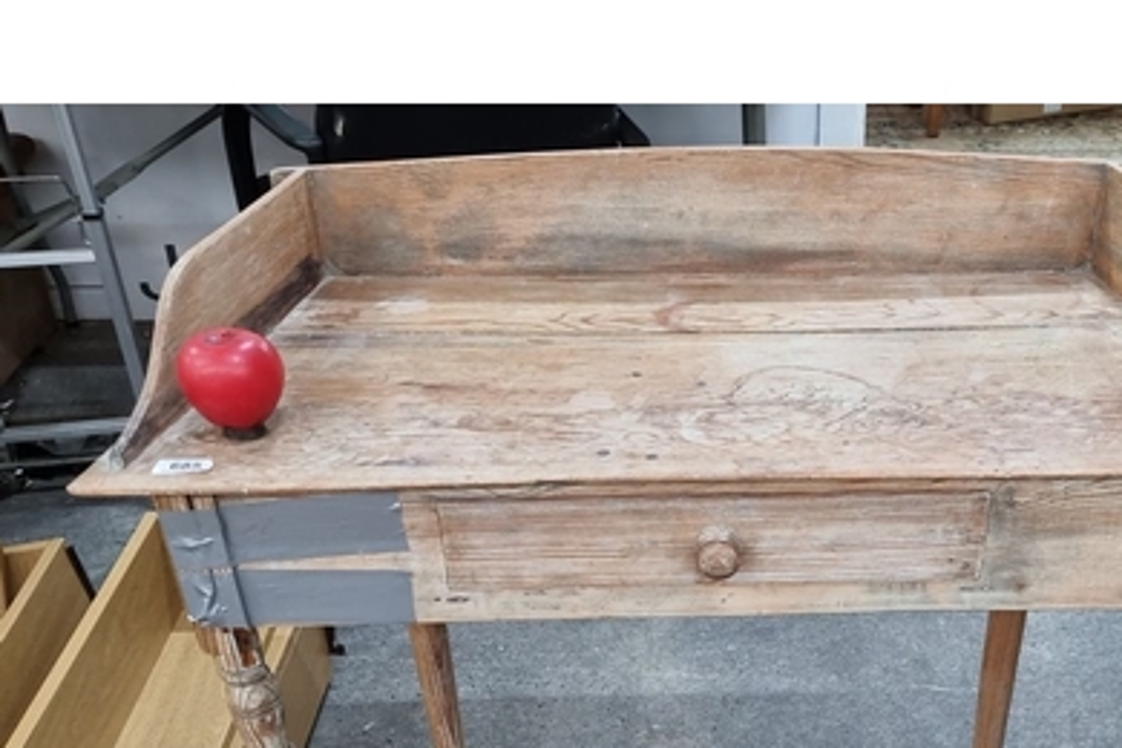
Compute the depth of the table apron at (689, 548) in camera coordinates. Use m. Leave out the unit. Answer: 1.342
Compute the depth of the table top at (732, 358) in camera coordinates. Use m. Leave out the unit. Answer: 1.472
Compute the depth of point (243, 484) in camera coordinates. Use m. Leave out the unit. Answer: 1.285
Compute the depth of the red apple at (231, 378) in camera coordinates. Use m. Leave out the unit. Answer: 1.299
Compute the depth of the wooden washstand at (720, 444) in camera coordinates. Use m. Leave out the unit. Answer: 1.328
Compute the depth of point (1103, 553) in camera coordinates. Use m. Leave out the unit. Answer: 1.346
